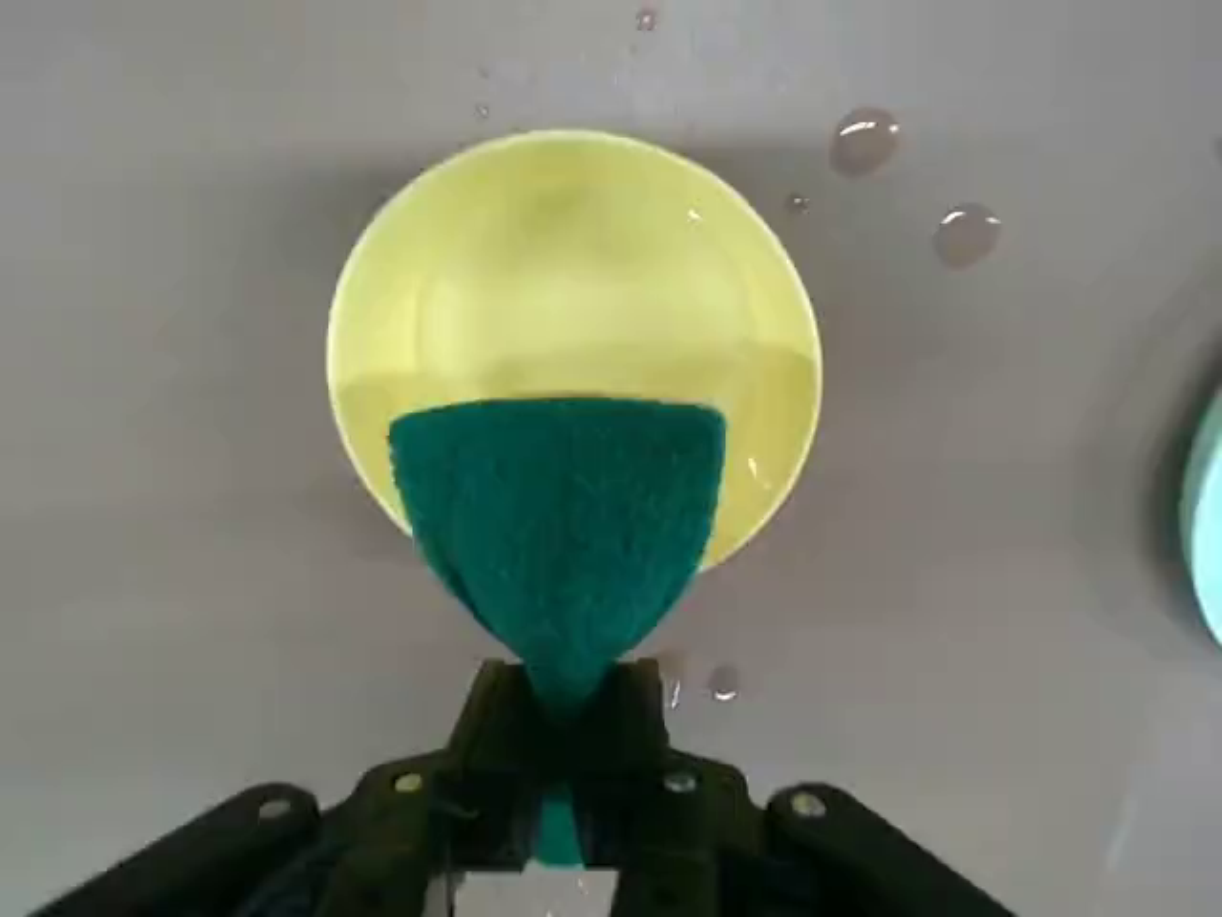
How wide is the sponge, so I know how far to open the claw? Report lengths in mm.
49 millimeters
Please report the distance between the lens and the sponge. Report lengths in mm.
126 millimeters
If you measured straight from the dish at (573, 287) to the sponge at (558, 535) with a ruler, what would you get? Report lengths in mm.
103 millimeters
